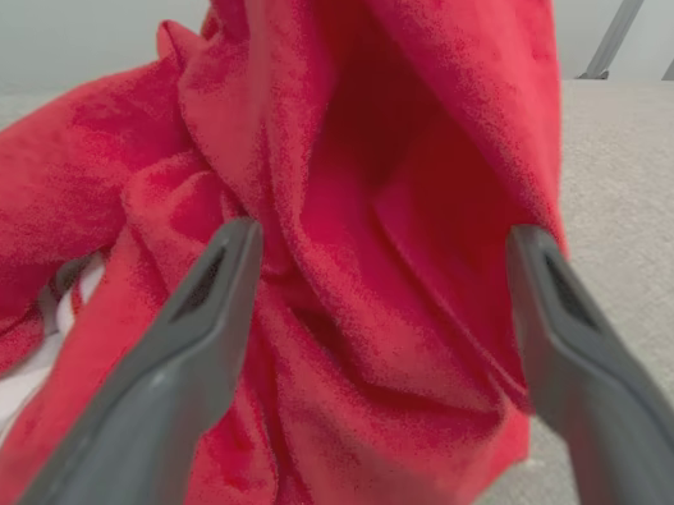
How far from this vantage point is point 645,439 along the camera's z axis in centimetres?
6.4

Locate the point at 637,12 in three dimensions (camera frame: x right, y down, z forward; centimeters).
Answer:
(55.5, -44.5, 109.0)

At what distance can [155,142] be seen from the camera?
0.145m

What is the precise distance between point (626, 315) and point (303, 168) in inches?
7.25

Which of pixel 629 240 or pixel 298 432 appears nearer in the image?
pixel 298 432

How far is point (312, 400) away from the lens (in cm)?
11.6

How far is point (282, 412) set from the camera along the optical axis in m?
0.121

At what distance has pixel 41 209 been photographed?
0.139 m

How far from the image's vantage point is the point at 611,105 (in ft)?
1.524

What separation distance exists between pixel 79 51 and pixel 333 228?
53.7cm

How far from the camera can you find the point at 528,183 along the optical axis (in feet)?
0.309

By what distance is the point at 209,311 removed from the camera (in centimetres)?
8.7

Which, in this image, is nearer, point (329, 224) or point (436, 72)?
point (436, 72)

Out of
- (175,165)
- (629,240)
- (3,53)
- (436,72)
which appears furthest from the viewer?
(3,53)

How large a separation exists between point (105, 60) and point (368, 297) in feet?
1.818

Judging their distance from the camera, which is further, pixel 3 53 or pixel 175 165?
pixel 3 53

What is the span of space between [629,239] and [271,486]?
0.236 metres

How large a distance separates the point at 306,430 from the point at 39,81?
0.548 metres

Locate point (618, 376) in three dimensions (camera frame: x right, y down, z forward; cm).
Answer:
(3.2, 1.4, 7.1)

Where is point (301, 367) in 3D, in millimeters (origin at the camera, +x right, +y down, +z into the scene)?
(-6, 21, 116)

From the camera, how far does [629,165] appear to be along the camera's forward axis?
0.368 meters

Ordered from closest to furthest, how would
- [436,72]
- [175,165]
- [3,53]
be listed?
[436,72] < [175,165] < [3,53]
